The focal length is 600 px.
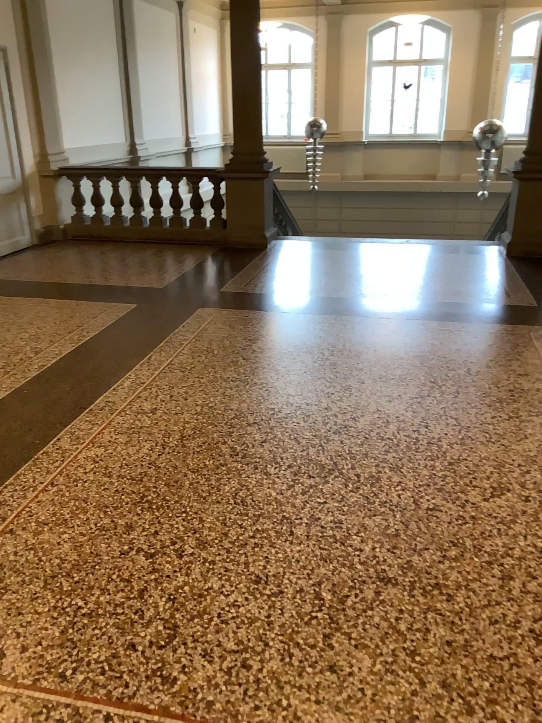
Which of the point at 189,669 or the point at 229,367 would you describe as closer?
the point at 189,669

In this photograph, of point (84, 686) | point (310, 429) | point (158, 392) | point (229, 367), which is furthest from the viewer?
point (229, 367)

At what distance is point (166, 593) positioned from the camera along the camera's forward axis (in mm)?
1995

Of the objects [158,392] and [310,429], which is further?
[158,392]

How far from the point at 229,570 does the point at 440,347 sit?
2508 mm

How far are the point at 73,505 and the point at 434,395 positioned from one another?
6.61 feet

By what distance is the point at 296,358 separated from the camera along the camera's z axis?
12.9 ft

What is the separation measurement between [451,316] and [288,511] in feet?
9.14

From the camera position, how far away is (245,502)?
247cm

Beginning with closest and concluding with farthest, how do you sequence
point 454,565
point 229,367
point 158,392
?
point 454,565 → point 158,392 → point 229,367

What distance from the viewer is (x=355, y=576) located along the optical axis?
2.06 metres

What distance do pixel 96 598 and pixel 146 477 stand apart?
73 centimetres

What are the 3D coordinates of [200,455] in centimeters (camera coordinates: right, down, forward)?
(-33, 48, 283)

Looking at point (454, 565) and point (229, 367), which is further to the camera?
point (229, 367)

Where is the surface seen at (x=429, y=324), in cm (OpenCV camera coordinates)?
(120, -22, 450)

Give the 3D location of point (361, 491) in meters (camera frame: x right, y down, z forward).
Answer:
(0.39, 0.58, 2.54)

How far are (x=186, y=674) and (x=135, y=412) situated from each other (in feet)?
5.63

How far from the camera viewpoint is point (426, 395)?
3398 millimetres

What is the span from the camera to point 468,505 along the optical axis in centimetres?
243

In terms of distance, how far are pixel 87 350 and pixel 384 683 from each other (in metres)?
3.04

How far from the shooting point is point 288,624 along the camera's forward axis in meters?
1.87

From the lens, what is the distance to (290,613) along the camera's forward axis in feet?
6.27

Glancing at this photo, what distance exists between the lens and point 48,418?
320 centimetres
